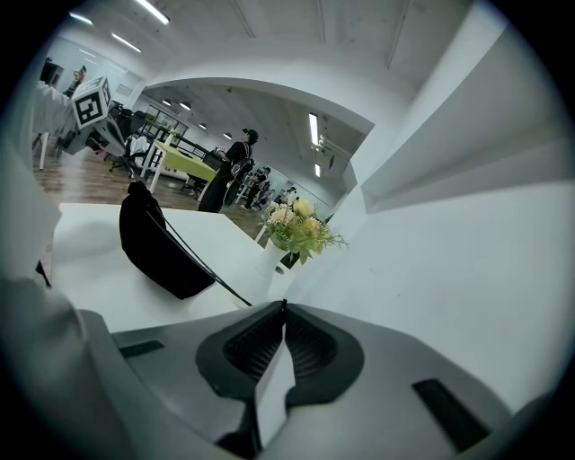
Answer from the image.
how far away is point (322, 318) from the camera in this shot 8.0 cm.
